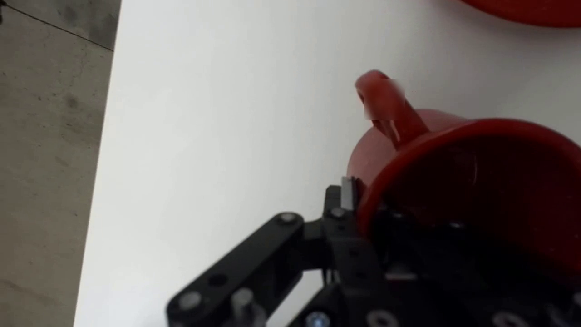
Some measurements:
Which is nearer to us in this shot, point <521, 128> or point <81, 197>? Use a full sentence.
Between point <521, 128> and point <81, 197>, the one more in the foreground is point <521, 128>.
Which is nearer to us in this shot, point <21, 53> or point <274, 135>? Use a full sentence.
Between point <21, 53> and point <274, 135>, the one more in the foreground is point <274, 135>.
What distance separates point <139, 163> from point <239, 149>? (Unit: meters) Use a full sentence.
distance from point <139, 163> to point <239, 149> is roughly 0.096 meters
